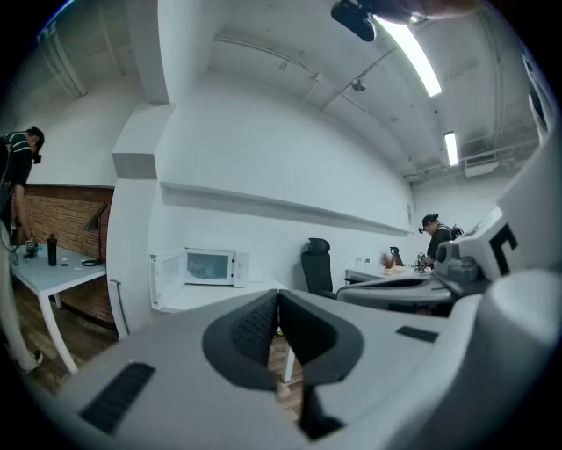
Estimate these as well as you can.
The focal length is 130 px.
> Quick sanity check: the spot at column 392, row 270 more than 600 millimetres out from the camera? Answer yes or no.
Yes.
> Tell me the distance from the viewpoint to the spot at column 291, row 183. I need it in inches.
Maybe 48.5 inches.
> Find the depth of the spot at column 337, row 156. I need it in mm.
Roughly 1584 millimetres from the viewpoint.
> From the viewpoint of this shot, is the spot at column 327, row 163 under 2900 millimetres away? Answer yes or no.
Yes.
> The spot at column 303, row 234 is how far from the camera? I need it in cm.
142.8 centimetres, roughly.
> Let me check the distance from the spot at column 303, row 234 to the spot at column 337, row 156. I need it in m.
roughly 1.162 metres
